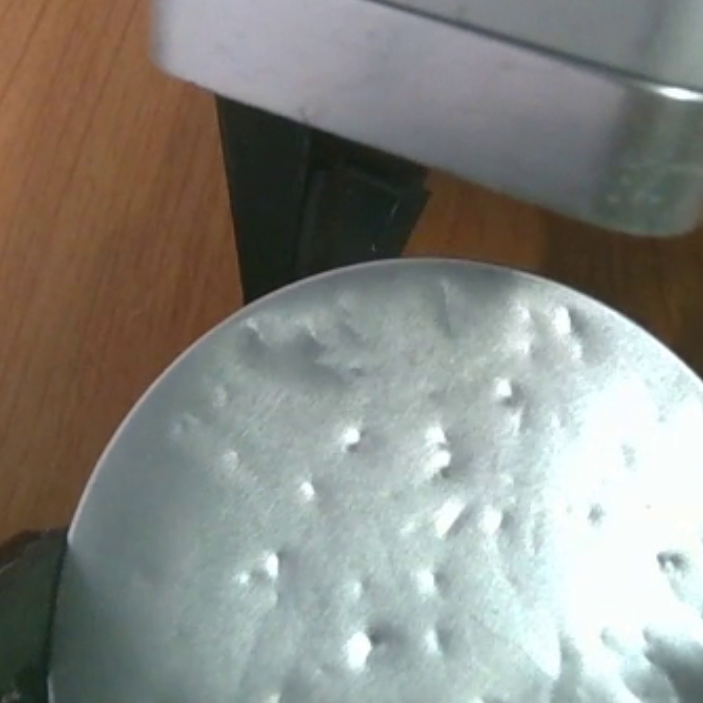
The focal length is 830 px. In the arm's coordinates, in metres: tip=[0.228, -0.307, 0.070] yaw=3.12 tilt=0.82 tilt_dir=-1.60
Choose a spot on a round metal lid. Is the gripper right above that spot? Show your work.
Round metal lid: at (426, 527)
Going straight down, the gripper lands at: (431, 585)
Offset right in the picture ≈ -0.001 m
Offset up in the picture ≈ 0.006 m
Picture right, in the arm's axes = (cos(yaw), sin(yaw)) = (cos(3.12), sin(3.12)) = (-1.000, 0.022)
Picture up, in the arm's axes = (-sin(yaw), cos(yaw)) = (-0.022, -1.000)
Move = offset right × picture right + offset up × picture up = -0.001 × (-1.000, 0.022) + 0.006 × (-0.022, -1.000) = (0.001, -0.006) m
Goal = tip + move = (0.228, -0.307) + (0.001, -0.006) = (0.229, -0.313) m
Distance to move = √(0.001² + (-0.006)²) = 0.006 m
Lined up (within 0.02 m)? 0.006 < 0.02, so yes
